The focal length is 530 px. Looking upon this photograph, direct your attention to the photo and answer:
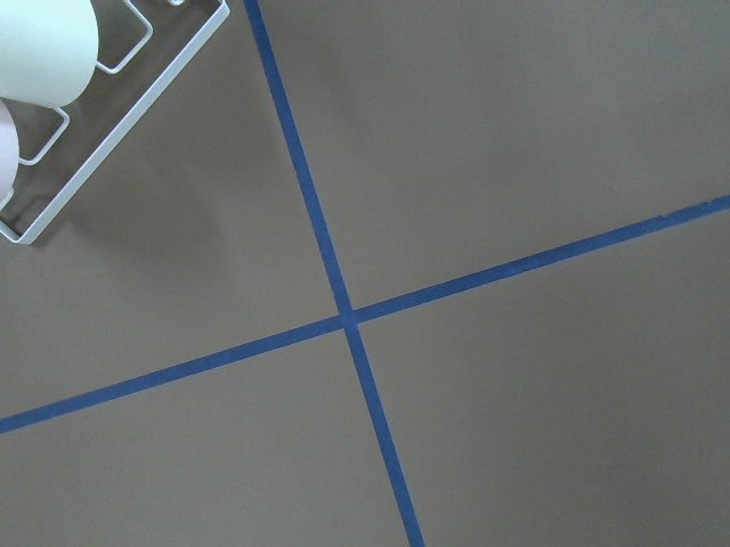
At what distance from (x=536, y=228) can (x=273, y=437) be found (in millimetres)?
237

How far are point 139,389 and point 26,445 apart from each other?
0.299 feet

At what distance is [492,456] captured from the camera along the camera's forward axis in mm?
370

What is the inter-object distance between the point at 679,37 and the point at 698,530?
34.7 cm

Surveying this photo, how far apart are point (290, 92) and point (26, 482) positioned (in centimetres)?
33.7

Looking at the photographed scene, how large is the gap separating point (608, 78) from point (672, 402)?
0.232 m

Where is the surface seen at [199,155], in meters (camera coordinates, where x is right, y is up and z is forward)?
(-0.119, 0.087, 0.380)

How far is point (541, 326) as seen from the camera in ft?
1.218

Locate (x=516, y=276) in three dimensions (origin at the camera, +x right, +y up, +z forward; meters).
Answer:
(0.106, 0.000, 0.373)

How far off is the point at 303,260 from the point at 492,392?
0.162 meters

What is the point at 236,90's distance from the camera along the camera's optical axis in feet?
1.250

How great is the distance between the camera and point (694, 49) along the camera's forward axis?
374mm

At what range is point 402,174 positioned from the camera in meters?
0.377

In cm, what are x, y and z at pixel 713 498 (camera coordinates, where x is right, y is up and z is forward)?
(24.1, -15.4, 36.6)

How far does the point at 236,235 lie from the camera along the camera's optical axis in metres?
0.378

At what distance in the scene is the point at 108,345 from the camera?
14.90 inches

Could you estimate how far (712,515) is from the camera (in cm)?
36.5

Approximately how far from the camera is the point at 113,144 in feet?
1.240
